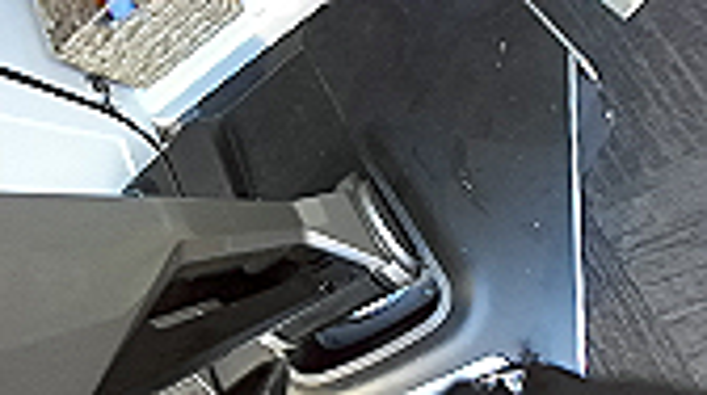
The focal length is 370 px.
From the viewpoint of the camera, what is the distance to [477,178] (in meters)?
0.387

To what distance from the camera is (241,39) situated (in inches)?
30.68

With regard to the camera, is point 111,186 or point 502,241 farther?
point 111,186

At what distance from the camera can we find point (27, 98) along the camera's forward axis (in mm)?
636

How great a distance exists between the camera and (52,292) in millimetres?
108

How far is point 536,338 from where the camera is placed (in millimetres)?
347

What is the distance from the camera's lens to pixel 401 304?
43.8cm

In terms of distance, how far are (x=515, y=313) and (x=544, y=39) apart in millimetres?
279

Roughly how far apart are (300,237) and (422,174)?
0.199 meters

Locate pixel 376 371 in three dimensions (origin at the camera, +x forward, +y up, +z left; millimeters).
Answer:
(397, -185, -36)

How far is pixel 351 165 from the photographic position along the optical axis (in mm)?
476

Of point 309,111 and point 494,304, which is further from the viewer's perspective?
point 309,111

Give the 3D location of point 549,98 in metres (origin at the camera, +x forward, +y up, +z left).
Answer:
(0.368, 0.103, -0.207)

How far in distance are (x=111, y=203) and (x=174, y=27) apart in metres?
0.707

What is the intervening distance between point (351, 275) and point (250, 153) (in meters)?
0.336

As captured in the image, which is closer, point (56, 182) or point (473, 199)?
point (473, 199)

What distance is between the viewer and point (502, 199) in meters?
0.374
